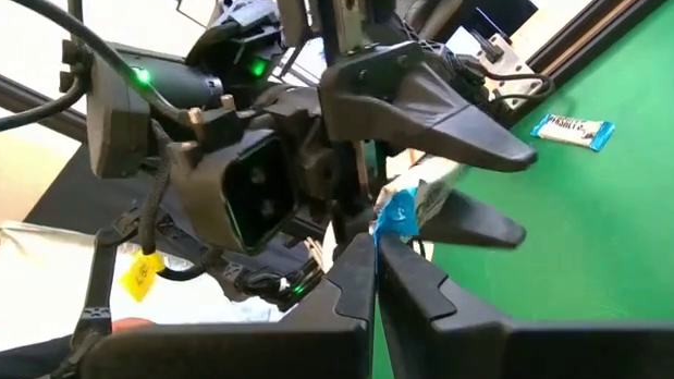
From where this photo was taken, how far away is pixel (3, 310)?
Approximately 132.5 cm.
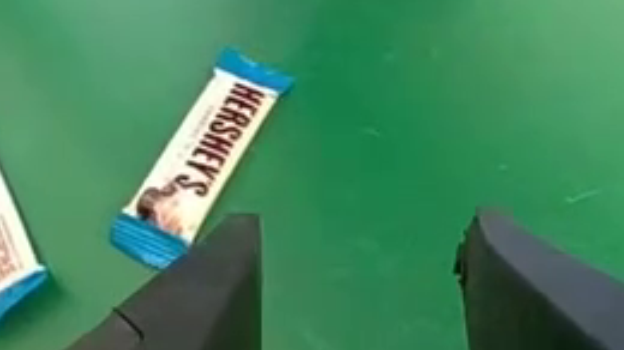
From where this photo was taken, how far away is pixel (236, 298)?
Approximately 8.1 cm.
